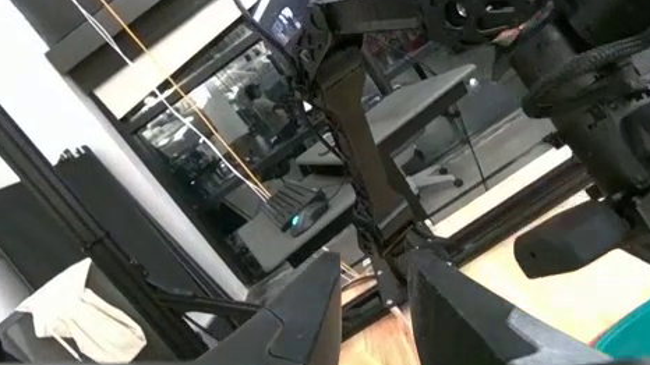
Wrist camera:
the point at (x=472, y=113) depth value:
350.6 centimetres
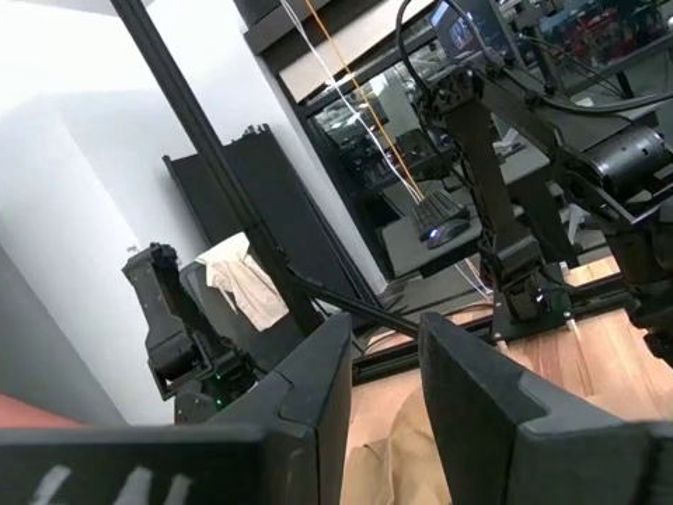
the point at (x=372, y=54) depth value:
339.2 centimetres
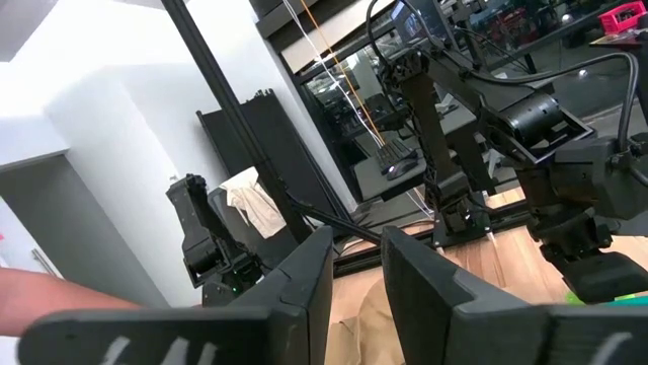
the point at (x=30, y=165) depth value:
316.5 centimetres
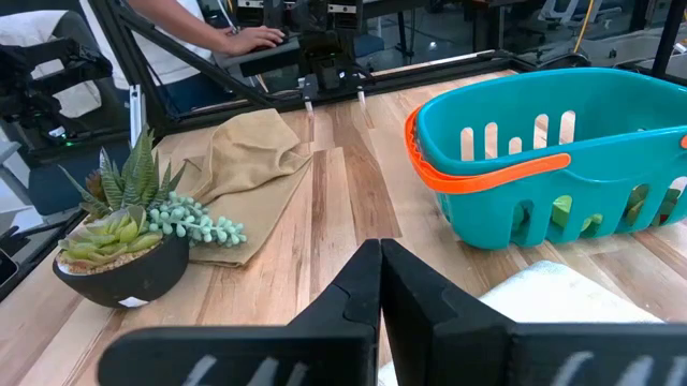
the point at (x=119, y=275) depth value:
26.9 centimetres
